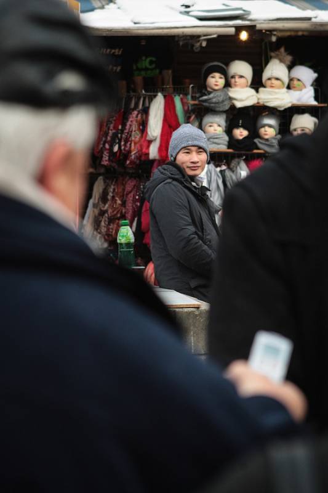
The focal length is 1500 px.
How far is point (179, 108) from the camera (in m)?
16.297
